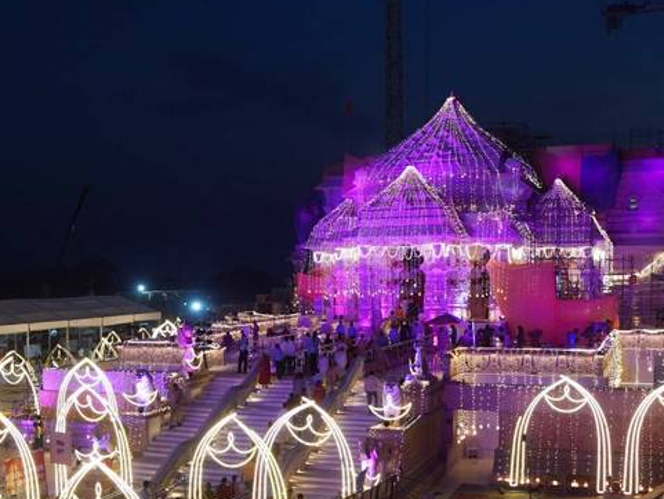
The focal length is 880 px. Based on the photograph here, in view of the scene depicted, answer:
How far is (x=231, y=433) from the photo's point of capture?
20.9m

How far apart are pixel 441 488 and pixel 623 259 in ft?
67.4

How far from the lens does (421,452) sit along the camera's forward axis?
2300cm

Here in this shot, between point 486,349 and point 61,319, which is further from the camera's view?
point 61,319

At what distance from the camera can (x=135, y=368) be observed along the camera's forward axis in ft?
86.7

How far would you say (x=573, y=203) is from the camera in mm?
38327

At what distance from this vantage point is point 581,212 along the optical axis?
38136mm

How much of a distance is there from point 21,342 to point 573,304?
31653 millimetres

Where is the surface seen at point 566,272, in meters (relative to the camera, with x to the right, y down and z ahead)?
(9.63, 1.09, 37.75)

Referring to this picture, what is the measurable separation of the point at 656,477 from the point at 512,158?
849 inches

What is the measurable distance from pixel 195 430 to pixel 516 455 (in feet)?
27.3

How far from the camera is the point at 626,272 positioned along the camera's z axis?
39.0 metres

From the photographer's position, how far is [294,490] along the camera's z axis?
66.9ft

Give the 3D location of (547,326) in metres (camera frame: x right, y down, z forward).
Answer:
(7.91, 2.96, 33.57)

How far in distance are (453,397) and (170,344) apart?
849cm

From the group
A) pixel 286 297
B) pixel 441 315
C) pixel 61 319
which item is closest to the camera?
pixel 441 315

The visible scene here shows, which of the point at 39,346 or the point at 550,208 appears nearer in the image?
the point at 550,208

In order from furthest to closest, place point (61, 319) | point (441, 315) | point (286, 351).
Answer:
point (61, 319), point (441, 315), point (286, 351)

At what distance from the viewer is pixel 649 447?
22.0 m

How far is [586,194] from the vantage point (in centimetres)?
4366

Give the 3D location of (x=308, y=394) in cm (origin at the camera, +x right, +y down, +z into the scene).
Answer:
(-68, 402, 2412)

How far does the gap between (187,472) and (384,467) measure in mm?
4893

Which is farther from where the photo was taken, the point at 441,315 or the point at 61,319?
the point at 61,319
